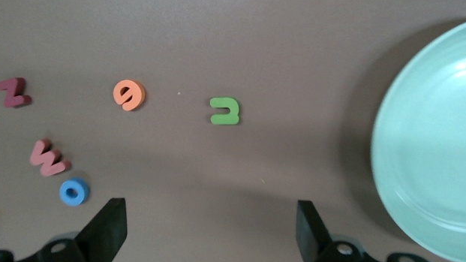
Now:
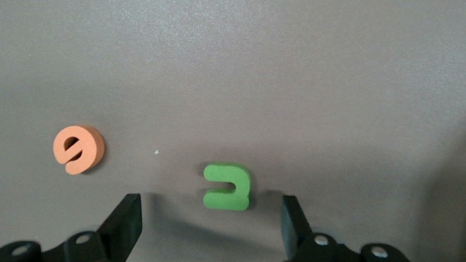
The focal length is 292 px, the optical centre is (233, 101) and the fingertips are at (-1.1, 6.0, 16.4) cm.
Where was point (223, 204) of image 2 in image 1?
[222, 121]
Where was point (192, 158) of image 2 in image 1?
[202, 95]
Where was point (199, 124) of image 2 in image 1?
[204, 73]
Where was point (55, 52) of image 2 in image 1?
[106, 33]
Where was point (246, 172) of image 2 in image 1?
[236, 101]
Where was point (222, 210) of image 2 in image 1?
[222, 124]
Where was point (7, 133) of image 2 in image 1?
[80, 88]
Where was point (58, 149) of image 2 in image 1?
[117, 95]
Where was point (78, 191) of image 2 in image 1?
[131, 121]
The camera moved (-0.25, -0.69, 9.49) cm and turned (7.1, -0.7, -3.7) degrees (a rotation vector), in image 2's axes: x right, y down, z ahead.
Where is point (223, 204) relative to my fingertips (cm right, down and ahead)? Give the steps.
Same point in image 1: (222, 121)
Lens distortion: small
Without the rotation = (222, 121) rotated by (-7.1, 0.7, 3.7) degrees = (223, 157)
Parallax in y = 157 - 204 = -47 px
Pixels from centre = 157 - 101 = 56 px
Depth = (focal length * move down - pixels from centre * move ahead) / parallax = (292 * (-0.69) - 56 * 9.49) / (-47) = (-201.48 - 531.44) / (-47) = -732.92 / (-47) = 15.6 cm
Right of the camera = (x - centre x) * depth / focal length = (223 - 233) * 15.6 / 292 = -0.5 cm
Down from the camera = (y - centre y) * depth / focal length = (204 - 101) * 15.6 / 292 = 5.5 cm
Offset = (right, down, depth) - fingertips = (-0.5, 5.5, 15.6) - (-1.1, 6.0, 16.4) = (0.6, -0.5, -0.8) cm
Between the fingers? yes
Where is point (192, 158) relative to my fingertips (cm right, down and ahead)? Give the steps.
Same point in image 1: (202, 95)
Lens distortion: small
Without the rotation = (202, 95) rotated by (-7.1, 0.7, 3.7) degrees = (205, 129)
Parallax in y = 129 - 158 = -29 px
Pixels from centre = 129 - 101 = 28 px
Depth = (focal length * move down - pixels from centre * move ahead) / parallax = (292 * (-0.69) - 28 * 9.49) / (-29) = (-201.48 - 265.72) / (-29) = -467.2 / (-29) = 16.1 cm
Right of the camera = (x - centre x) * depth / focal length = (192 - 233) * 16.1 / 292 = -2.3 cm
Down from the camera = (y - centre y) * depth / focal length = (158 - 101) * 16.1 / 292 = 3.1 cm
Offset = (right, down, depth) - fingertips = (-2.3, 3.1, 16.1) - (-1.1, 6.0, 16.4) = (-1.2, -2.9, -0.3) cm
Between the fingers? no
